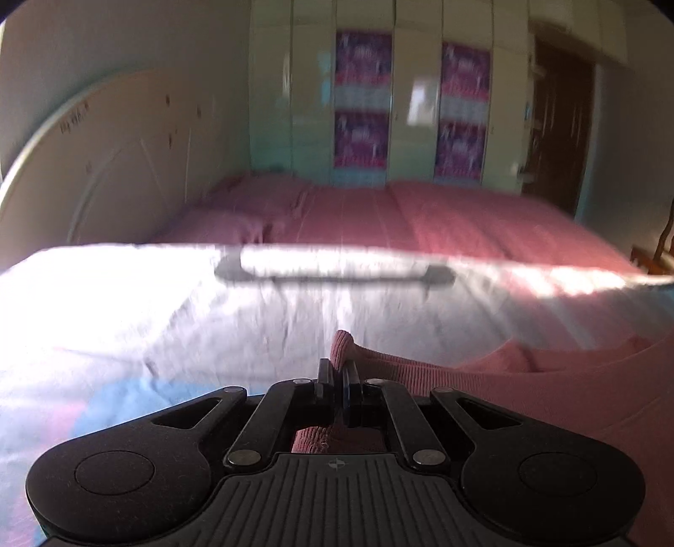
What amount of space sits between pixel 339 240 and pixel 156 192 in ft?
2.19

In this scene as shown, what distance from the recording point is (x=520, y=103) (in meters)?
1.89

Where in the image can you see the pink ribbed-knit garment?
[547,399]

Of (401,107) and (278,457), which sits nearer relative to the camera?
(278,457)

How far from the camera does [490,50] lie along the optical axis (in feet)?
5.41

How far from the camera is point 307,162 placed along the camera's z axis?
214.2cm

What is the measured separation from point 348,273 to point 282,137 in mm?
2101

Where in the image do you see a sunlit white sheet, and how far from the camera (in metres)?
(210, 316), 0.246 metres

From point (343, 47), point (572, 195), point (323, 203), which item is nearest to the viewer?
point (323, 203)

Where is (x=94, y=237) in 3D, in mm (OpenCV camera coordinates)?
(-646, -150, 628)

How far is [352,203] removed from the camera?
1.42m

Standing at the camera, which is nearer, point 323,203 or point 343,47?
point 323,203

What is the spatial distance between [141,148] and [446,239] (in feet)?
3.43

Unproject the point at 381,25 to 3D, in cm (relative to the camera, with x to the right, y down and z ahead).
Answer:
(28.6, -189.5, 159.1)

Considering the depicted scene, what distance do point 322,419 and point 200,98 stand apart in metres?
1.52

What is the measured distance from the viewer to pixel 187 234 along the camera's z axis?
3.029ft

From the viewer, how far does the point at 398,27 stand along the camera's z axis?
1.59 meters

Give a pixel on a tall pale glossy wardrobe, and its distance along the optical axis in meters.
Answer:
(421, 83), 1.844 meters

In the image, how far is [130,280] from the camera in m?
0.28

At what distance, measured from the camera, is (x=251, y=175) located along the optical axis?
1767 mm

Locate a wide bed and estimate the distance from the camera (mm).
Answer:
(484, 219), 1168 mm
